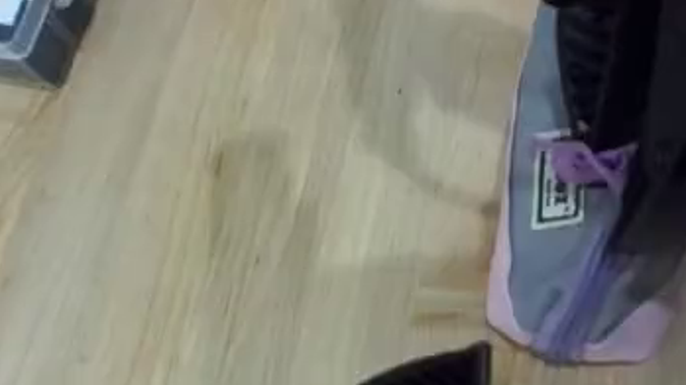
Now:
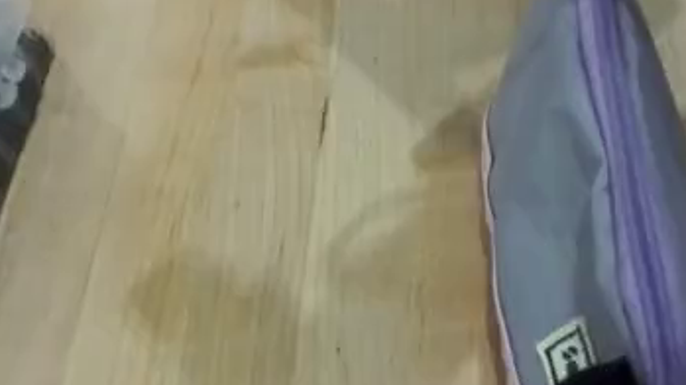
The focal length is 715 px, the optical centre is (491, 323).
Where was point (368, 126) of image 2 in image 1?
out of view
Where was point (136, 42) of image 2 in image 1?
out of view
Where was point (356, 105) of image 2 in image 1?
out of view
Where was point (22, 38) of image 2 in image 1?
out of view
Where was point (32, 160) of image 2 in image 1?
out of view
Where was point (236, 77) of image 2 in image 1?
out of view
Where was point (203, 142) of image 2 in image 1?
out of view
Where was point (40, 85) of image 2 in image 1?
out of view
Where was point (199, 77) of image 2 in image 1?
out of view
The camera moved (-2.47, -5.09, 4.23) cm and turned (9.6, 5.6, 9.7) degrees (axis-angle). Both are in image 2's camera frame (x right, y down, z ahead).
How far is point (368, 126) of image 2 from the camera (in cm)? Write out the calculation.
Same point in image 1: out of view, so can't triangulate
Depth by eye ≈ 34.0 cm
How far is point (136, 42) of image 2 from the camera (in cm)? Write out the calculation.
Same point in image 1: out of view, so can't triangulate
Depth by eye ≈ 36.2 cm
